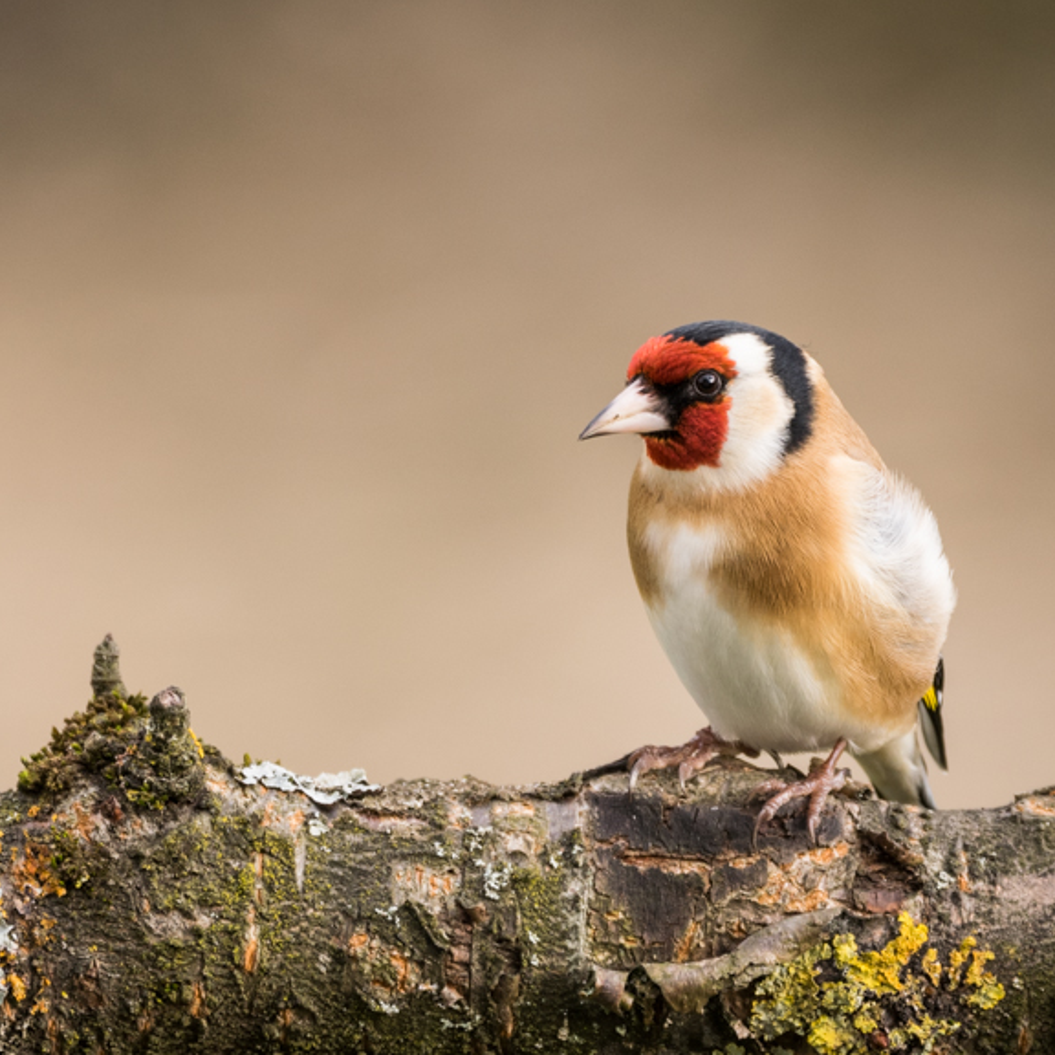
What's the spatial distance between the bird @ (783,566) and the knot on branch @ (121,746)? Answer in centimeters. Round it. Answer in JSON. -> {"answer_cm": 11}
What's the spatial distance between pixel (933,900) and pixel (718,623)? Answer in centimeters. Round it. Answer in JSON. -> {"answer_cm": 6}
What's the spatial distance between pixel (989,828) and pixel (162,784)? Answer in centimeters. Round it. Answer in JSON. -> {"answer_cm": 11}
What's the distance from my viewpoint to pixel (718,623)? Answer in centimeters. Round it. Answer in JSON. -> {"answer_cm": 27}
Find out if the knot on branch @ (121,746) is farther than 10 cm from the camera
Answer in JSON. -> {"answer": true}
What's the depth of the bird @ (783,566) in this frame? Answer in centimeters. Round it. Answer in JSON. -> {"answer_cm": 27}
